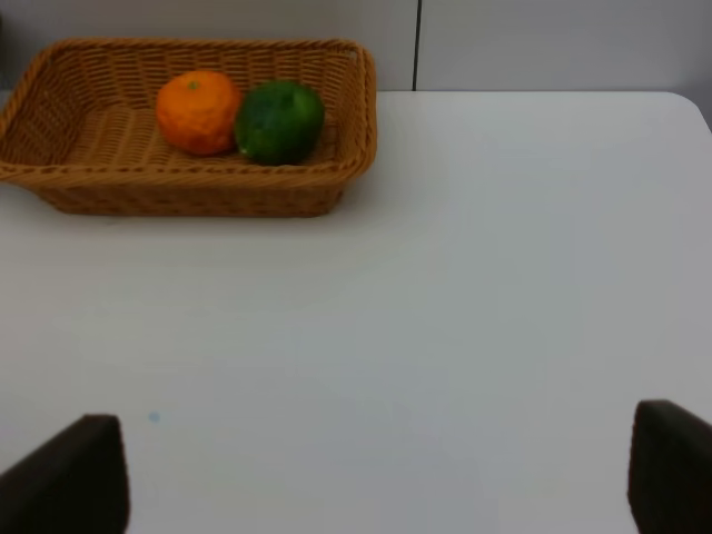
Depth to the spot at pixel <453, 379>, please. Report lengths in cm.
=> 44.4 cm.
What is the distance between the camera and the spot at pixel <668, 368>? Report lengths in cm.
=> 45.0 cm.
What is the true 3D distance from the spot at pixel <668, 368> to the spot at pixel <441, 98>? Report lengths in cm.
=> 33.7 cm.
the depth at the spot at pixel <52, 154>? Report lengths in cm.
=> 57.4 cm.
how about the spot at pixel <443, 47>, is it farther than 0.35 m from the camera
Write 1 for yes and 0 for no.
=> 1
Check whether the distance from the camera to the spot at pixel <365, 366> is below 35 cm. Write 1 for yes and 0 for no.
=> 0
